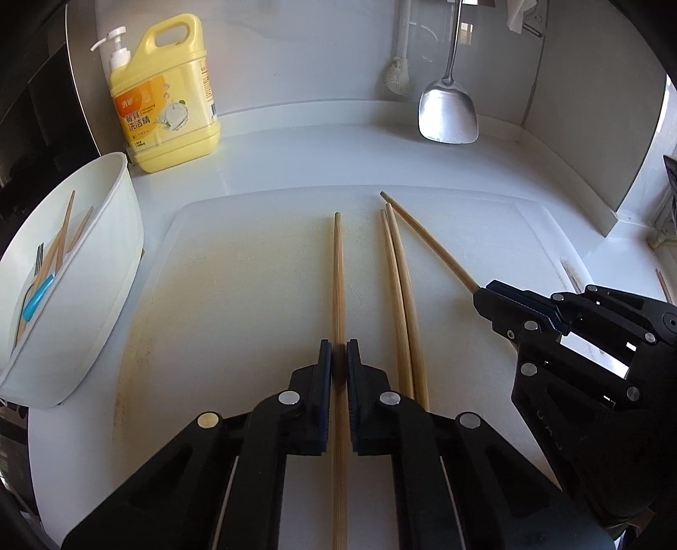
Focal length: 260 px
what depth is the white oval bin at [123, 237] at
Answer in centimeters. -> 14.3
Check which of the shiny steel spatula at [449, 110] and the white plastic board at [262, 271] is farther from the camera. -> shiny steel spatula
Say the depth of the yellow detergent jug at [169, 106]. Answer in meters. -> 0.215
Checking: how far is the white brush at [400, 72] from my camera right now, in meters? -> 0.277
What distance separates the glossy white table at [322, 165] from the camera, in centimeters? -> 25.9
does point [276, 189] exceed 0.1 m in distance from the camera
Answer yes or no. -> Yes
